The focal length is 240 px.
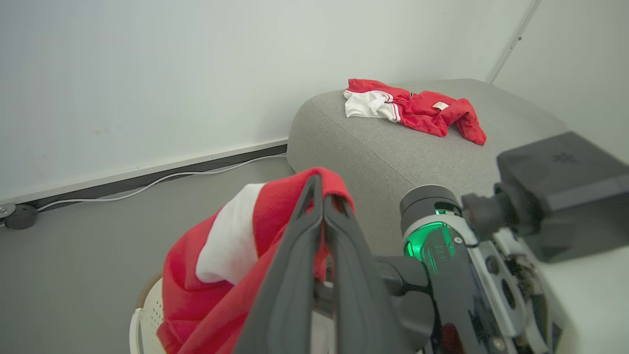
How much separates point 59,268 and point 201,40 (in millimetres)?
554

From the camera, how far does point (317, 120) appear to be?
1.879ft

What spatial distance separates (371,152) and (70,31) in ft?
1.919

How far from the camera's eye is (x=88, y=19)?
0.396 m

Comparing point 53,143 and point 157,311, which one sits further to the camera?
point 53,143

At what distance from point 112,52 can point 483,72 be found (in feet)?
5.739

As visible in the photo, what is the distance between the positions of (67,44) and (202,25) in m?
0.241

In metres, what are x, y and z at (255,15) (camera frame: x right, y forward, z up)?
(-0.137, 0.551, 0.360)

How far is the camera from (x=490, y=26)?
3.787 ft

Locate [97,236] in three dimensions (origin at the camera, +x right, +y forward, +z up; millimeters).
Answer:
(-484, 517, -148)

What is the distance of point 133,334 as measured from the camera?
0.968 feet

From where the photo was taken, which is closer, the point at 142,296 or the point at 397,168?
the point at 142,296

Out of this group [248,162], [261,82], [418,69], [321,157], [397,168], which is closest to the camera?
[397,168]

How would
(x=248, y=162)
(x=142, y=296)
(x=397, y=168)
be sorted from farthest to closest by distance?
1. (x=248, y=162)
2. (x=397, y=168)
3. (x=142, y=296)

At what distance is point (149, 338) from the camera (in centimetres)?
32.0

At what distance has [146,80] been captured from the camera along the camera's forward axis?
0.508 meters

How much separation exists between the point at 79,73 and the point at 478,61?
1.663 meters

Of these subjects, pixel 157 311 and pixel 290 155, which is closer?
pixel 157 311

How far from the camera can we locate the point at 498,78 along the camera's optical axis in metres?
1.383

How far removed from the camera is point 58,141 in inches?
18.78

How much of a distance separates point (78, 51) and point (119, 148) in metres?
0.223

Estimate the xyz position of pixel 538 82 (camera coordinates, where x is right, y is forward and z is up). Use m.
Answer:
(1.168, 1.203, 0.458)

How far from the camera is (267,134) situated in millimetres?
804
